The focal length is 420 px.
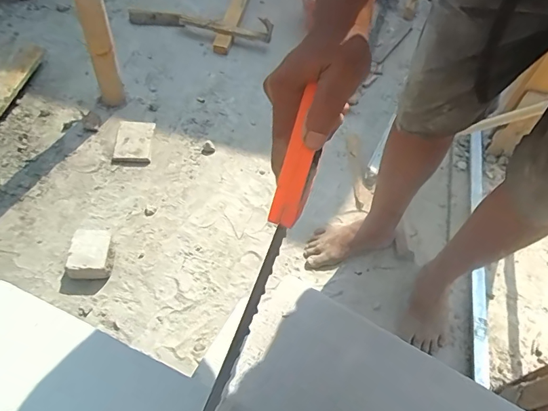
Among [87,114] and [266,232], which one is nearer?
[266,232]

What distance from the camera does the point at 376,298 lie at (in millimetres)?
984

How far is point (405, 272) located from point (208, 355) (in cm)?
60.0

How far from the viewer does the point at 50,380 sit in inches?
14.90

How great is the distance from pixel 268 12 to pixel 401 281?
47.81 inches

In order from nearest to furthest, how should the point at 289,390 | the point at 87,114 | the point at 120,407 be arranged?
the point at 120,407 < the point at 289,390 < the point at 87,114

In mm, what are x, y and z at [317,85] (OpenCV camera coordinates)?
(33, -90, 317)

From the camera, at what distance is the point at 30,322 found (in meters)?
0.434

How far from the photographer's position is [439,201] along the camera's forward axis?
3.830ft

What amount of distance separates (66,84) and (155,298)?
31.37 inches

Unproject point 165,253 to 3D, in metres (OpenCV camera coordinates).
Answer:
(-0.264, 0.117, 1.029)

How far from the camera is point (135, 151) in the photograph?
1.184 metres

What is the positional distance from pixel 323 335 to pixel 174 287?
1.801ft

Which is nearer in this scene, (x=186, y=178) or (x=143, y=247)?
(x=143, y=247)

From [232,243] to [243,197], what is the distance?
14.7 cm

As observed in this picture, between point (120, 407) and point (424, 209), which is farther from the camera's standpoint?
point (424, 209)

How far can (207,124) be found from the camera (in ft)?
4.220

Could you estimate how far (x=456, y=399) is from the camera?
0.466 metres

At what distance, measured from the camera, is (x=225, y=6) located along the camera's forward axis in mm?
1635

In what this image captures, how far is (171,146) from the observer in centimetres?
122.6

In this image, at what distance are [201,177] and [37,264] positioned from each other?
45.4 cm

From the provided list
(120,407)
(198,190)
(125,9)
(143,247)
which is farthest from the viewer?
(125,9)

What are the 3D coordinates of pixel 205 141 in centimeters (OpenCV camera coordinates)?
(-20.1, -18.9, 124.5)
